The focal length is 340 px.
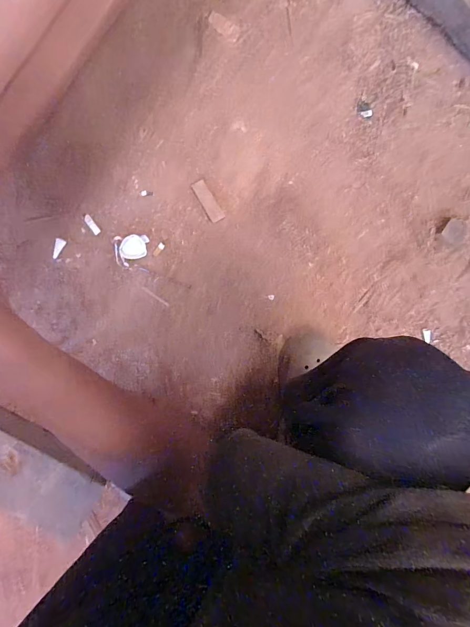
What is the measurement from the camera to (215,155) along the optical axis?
60.0cm

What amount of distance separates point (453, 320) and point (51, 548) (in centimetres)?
90.6

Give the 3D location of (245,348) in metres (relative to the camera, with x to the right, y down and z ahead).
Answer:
(0.020, 0.066, 0.639)

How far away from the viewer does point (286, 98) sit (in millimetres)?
610

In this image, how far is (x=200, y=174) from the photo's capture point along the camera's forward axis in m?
0.600

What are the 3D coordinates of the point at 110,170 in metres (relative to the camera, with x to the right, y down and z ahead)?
(-0.215, -0.246, 0.584)

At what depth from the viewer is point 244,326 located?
0.637 m

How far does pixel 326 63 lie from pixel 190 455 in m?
0.754

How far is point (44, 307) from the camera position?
1.943 ft

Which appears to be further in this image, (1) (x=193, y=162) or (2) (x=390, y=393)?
(1) (x=193, y=162)

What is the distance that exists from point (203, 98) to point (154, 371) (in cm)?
49.0

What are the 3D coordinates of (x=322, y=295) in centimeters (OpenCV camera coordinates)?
(17.0, -3.4, 65.8)

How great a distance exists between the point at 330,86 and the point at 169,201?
0.362 metres

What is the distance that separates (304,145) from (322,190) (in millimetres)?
86

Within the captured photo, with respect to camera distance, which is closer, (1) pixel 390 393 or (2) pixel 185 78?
(1) pixel 390 393

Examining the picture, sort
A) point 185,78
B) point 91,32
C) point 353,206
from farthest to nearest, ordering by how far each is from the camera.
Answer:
point 353,206
point 185,78
point 91,32

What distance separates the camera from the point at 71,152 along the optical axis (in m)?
0.569

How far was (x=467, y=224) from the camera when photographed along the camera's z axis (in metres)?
0.663

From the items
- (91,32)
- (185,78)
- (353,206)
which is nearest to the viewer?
(91,32)

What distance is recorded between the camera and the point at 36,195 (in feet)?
1.873

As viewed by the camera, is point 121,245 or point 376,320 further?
point 376,320

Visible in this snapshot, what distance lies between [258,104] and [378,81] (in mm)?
228

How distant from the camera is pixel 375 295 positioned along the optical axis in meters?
0.668
